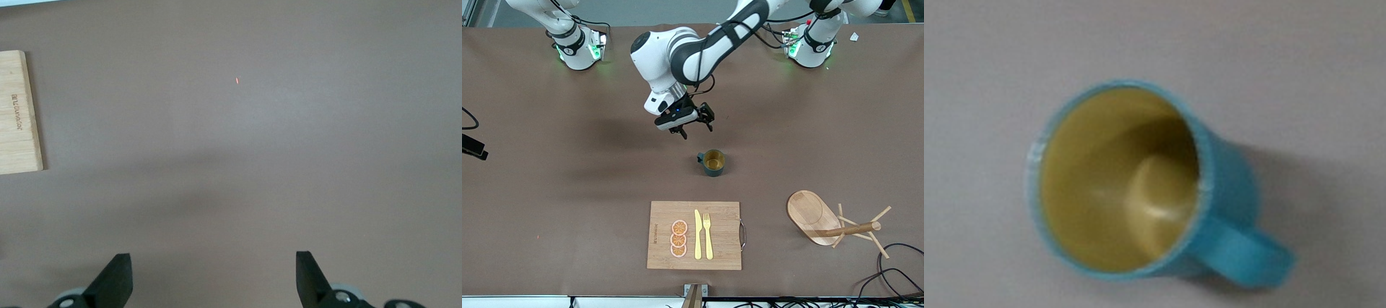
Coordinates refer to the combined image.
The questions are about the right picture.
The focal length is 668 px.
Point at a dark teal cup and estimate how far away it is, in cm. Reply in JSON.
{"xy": [1127, 181], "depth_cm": 36.6}
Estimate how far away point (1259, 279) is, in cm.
26.6
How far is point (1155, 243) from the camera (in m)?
0.362
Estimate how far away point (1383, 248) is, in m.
0.317
